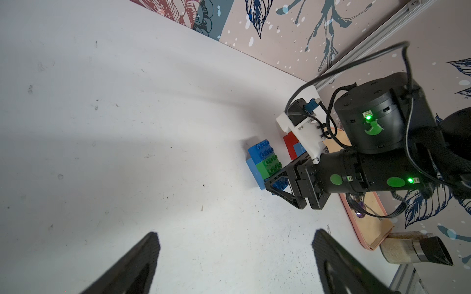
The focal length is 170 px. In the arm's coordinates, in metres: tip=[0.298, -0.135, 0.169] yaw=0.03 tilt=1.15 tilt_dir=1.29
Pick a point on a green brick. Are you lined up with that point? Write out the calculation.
Green brick: at (268, 166)
Spot straight below the gripper: (164, 250)
Error right in the picture ≈ 0.159 m
Error up in the picture ≈ 0.131 m
Picture right, in the arm's axes = (cos(yaw), sin(yaw)) = (cos(0.03), sin(0.03)) = (1.000, 0.030)
Picture up, in the arm's axes = (-sin(yaw), cos(yaw)) = (-0.030, 1.000)
Move = error right · picture right + error up · picture up = 0.159 · (1.000, 0.030) + 0.131 · (-0.030, 1.000) = (0.155, 0.136) m
New position = tip + move = (0.298, -0.135) + (0.155, 0.136) = (0.453, 0.001) m
Distance to move = √(0.155² + 0.136²) = 0.206 m
Lined up (within 0.02 m)? 0.206 ≥ 0.02, so no
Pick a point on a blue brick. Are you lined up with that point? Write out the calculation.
Blue brick: at (260, 151)
Spot straight below the gripper: (164, 250)
Error right in the picture ≈ 0.141 m
Error up in the picture ≈ 0.158 m
Picture right, in the arm's axes = (cos(yaw), sin(yaw)) = (cos(0.03), sin(0.03)) = (1.000, 0.030)
Picture up, in the arm's axes = (-sin(yaw), cos(yaw)) = (-0.030, 1.000)
Move = error right · picture right + error up · picture up = 0.141 · (1.000, 0.030) + 0.158 · (-0.030, 1.000) = (0.136, 0.162) m
New position = tip + move = (0.298, -0.135) + (0.136, 0.162) = (0.434, 0.027) m
Distance to move = √(0.136² + 0.162²) = 0.212 m
Lined up (within 0.02 m)? 0.212 ≥ 0.02, so no
